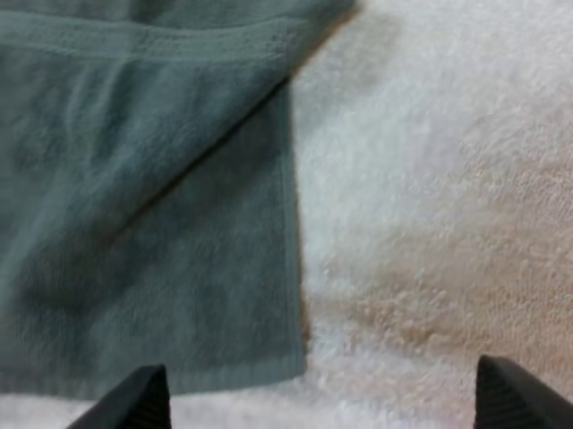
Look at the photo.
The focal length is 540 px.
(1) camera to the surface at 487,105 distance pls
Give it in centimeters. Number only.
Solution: 31
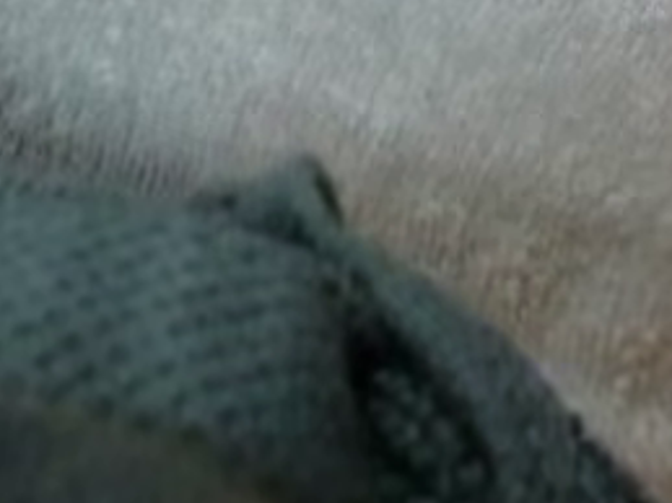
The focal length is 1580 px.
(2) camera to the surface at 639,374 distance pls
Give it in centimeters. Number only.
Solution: 29
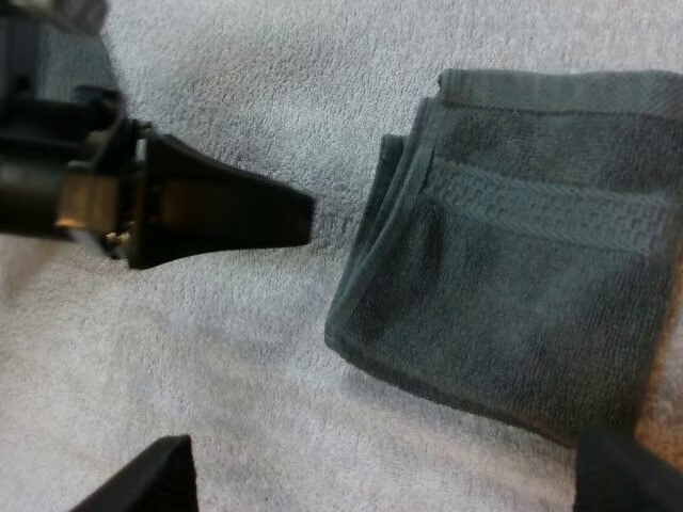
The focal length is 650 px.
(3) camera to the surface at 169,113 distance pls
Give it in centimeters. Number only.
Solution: 45
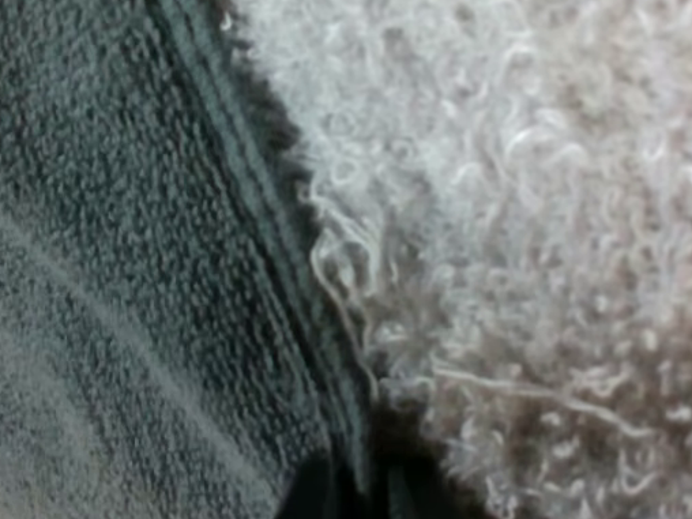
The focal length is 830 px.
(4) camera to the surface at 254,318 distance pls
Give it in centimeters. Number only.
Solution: 12
